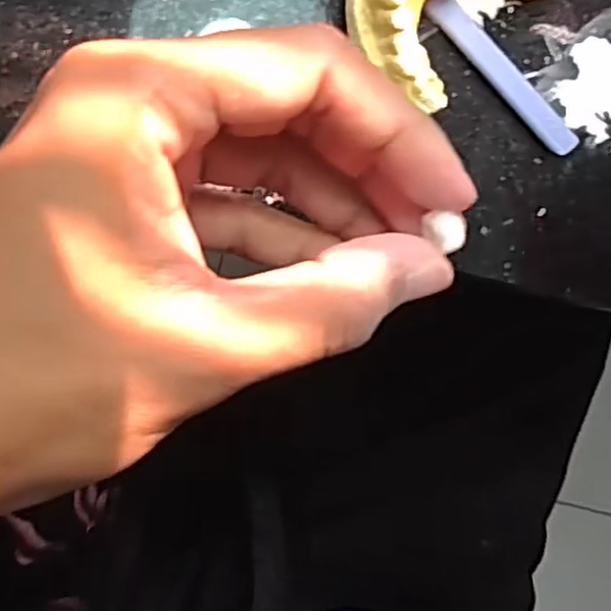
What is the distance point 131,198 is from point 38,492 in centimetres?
5.7

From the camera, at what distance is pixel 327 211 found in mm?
162

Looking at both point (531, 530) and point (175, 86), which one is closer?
point (175, 86)

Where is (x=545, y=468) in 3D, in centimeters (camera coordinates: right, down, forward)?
(17.6, 11.4, 57.8)

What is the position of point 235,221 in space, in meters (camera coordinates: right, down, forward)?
(-0.018, -0.022, 0.166)

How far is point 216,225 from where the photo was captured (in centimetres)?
16.5

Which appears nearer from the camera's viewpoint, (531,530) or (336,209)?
(336,209)

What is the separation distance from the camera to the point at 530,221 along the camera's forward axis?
0.23 metres

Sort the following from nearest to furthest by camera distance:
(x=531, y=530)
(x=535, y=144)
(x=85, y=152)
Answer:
1. (x=85, y=152)
2. (x=535, y=144)
3. (x=531, y=530)

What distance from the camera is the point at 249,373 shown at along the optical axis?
12.9 centimetres

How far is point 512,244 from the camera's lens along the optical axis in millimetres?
230

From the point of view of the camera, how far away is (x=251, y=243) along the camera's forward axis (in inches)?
6.63

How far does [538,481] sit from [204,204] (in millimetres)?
476

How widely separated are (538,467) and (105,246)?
1.693 ft

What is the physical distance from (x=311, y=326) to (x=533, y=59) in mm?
147

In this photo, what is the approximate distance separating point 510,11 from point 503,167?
0.174 feet

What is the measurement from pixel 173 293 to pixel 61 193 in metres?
0.03

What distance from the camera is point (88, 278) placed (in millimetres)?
114

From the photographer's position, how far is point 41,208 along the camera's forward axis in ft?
0.36

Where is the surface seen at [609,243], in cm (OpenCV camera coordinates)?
(9.9, -2.4, 23.7)

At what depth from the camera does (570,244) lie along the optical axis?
0.23 m

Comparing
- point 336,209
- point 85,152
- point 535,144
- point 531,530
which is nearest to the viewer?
point 85,152
